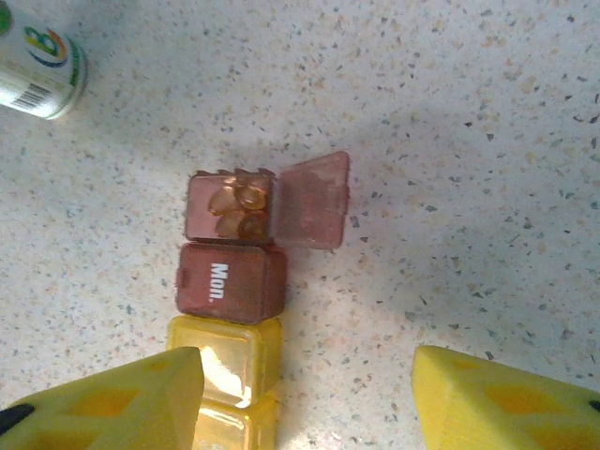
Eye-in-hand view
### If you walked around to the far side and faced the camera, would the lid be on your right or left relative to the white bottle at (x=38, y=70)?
left

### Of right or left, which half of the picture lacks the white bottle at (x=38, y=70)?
right

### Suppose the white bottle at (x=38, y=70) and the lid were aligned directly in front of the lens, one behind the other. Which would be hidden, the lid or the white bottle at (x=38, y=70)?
the white bottle

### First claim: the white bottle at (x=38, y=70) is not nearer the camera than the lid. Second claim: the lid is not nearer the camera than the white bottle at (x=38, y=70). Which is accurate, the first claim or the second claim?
the first claim

